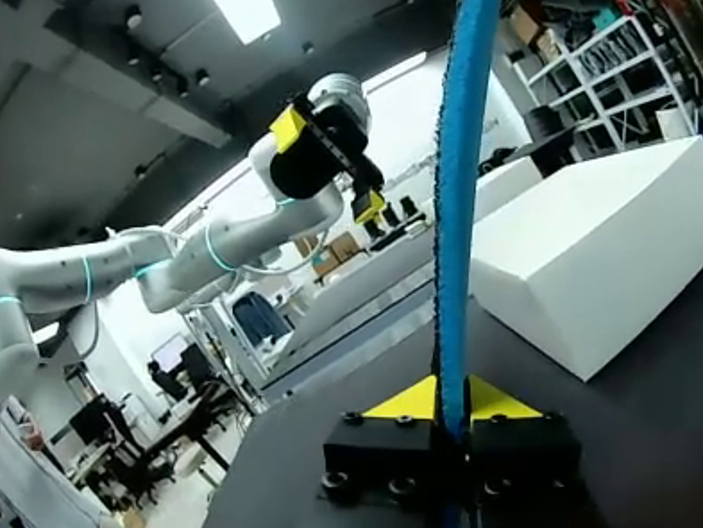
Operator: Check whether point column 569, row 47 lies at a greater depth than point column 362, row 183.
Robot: yes
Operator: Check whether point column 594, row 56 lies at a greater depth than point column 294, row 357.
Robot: yes
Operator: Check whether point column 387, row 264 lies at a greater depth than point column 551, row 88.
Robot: no
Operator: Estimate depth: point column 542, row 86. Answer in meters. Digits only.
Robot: 4.10
